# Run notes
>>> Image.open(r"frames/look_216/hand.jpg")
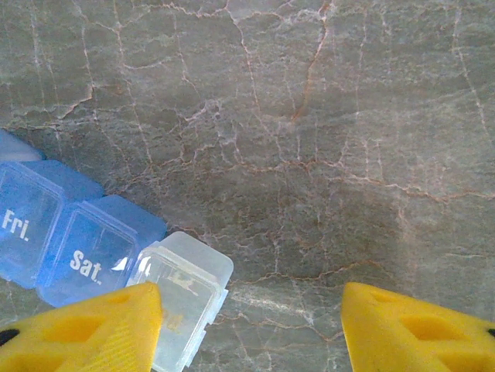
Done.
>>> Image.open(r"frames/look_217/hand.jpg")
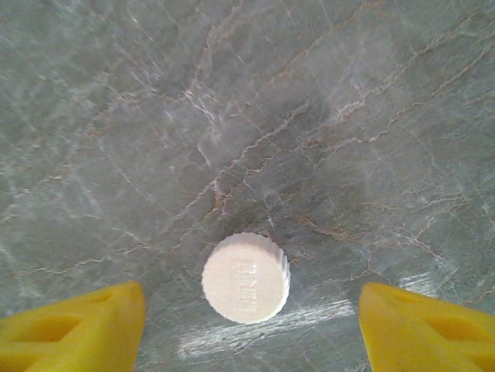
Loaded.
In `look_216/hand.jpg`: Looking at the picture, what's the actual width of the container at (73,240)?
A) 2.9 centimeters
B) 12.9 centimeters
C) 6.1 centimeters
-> A)
